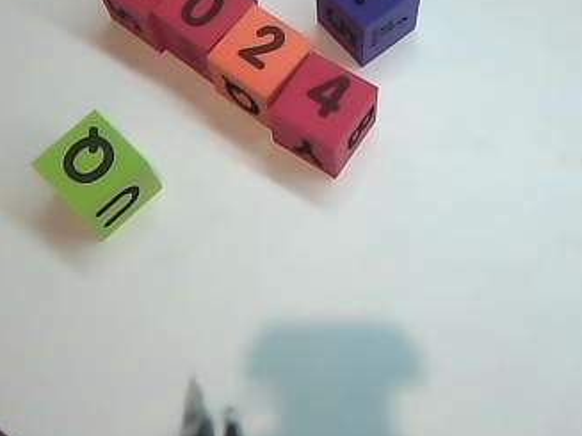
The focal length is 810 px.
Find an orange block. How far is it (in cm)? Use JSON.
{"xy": [258, 54], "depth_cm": 51.7}
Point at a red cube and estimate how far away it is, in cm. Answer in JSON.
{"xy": [323, 111], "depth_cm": 49.8}
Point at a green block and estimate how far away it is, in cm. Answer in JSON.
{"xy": [93, 166], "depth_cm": 49.1}
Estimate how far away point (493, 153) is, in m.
0.53
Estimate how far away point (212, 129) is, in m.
0.55
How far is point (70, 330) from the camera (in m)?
0.50
